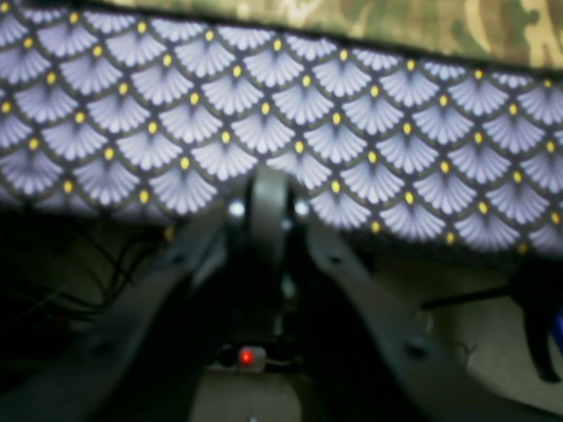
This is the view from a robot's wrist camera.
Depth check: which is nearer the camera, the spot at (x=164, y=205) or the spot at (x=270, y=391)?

The spot at (x=164, y=205)

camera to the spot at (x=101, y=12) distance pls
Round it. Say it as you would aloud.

Nine inches

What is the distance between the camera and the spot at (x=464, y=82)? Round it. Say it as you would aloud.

Nine inches

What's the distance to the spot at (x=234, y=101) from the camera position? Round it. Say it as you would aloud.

Eight inches

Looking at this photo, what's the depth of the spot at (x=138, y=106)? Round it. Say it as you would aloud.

Eight inches

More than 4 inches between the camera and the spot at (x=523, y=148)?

Yep

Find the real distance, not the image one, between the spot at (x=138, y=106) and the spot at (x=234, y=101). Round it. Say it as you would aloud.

Two inches

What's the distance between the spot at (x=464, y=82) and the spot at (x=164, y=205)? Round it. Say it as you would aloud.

Seven inches

